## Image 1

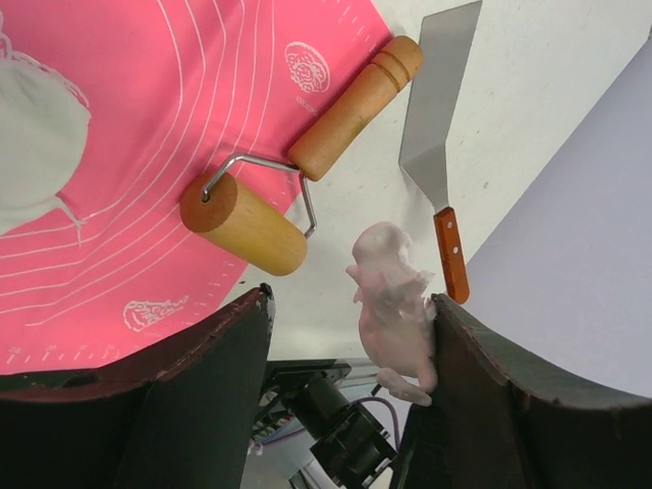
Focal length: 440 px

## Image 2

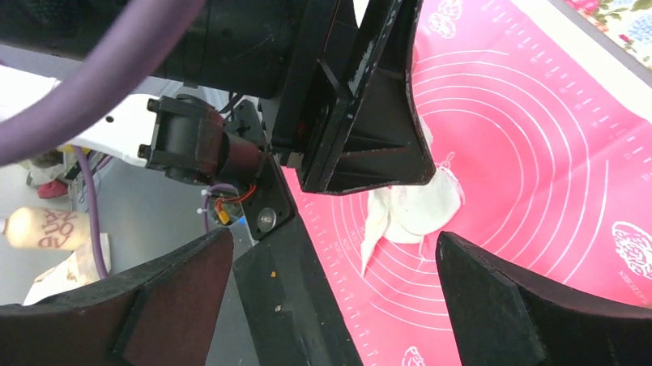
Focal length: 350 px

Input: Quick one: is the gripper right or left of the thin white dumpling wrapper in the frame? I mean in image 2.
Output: Left.
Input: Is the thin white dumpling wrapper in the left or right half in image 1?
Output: Left.
